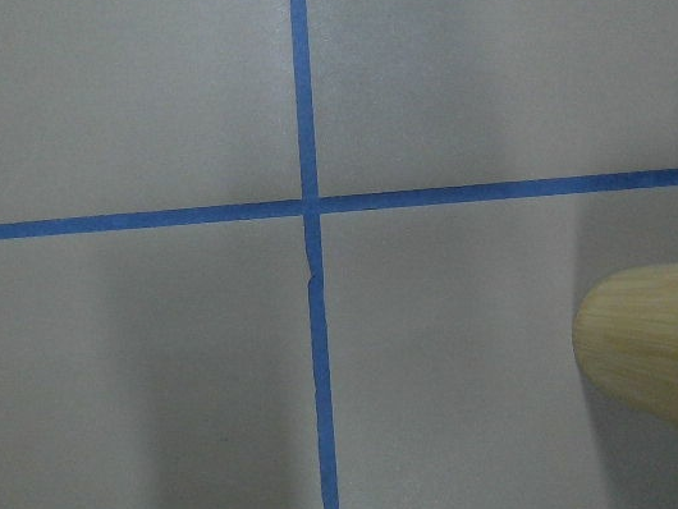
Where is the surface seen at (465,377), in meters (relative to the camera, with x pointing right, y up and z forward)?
(0.076, -0.074, 0.357)

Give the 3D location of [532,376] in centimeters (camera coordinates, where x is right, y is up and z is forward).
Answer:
(11.6, -7.3, 35.6)

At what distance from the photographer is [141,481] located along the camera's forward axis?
36.0cm

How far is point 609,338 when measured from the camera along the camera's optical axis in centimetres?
30.2

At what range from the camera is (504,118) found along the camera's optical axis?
14.27 inches

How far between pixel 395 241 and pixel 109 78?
0.679 feet

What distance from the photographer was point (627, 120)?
0.360m

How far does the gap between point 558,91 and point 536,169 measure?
0.049 metres

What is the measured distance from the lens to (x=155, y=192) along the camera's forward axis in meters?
0.367

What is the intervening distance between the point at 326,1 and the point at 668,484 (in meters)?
0.355

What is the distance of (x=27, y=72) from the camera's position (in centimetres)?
37.3

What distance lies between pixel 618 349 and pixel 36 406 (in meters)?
0.337

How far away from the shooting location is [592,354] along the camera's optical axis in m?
0.327

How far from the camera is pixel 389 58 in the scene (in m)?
0.366

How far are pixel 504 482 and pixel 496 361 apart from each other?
0.072 meters

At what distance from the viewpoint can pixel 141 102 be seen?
370mm

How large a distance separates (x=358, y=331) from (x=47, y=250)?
202mm

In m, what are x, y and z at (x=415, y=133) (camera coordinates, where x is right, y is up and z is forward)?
(0.046, 0.074, 0.364)
